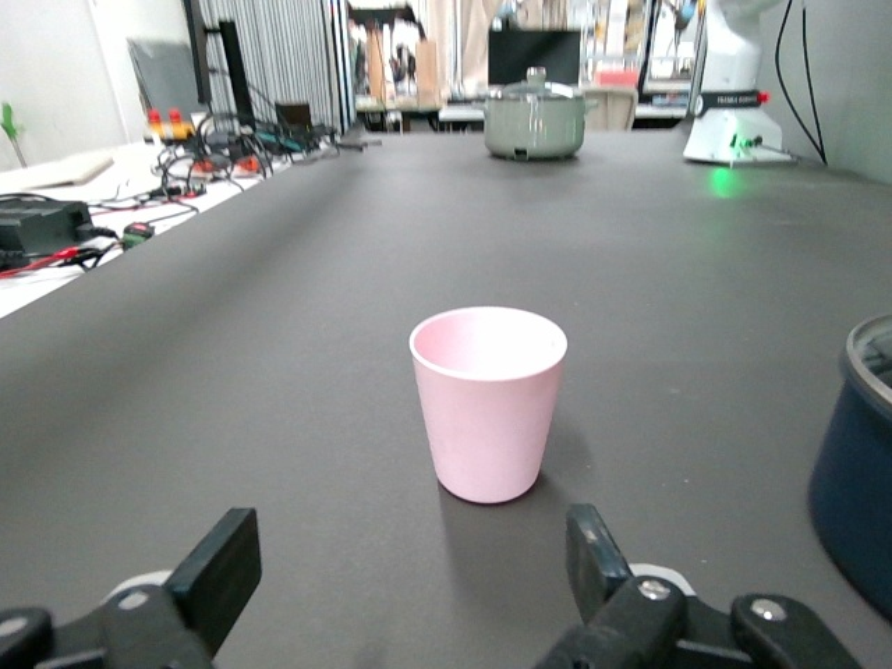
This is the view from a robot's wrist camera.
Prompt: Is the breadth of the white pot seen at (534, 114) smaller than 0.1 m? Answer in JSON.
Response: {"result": false}

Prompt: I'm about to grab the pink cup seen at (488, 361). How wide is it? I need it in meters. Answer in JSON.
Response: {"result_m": 0.063}

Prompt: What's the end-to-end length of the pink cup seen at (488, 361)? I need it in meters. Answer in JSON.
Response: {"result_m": 0.101}

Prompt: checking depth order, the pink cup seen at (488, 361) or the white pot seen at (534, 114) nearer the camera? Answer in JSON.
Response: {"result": "pink cup"}

